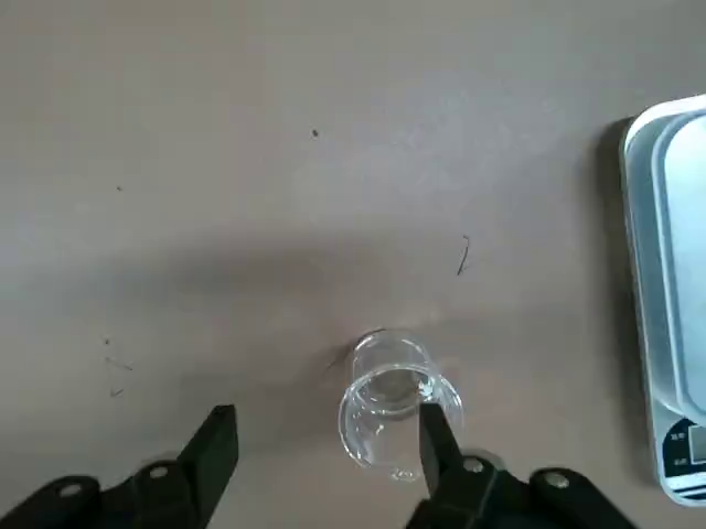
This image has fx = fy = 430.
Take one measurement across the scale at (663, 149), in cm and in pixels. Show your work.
True size: about 18.9 cm
Edge pixels: (663, 104), (663, 487)
Size in the image = 487 - 104 = 383 px
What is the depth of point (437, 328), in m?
0.23
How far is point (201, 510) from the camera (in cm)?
11.2
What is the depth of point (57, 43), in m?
0.20
